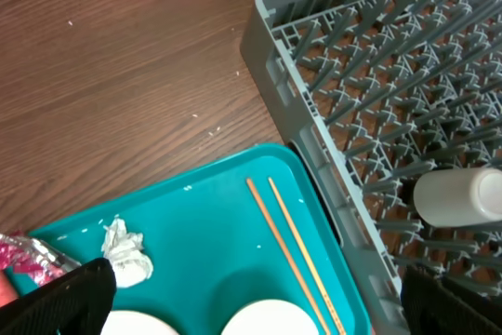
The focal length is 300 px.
Query: how far till the fingertips are even with the carrot
Answer in m. Roughly is fine. Just the number.
Result: 0.16
Query: What's the left-right and up-down distance between where the gripper is pointing and the carrot (m)? Roughly is fine. Just the number. Positive means right and up.
Result: -0.27, -0.19
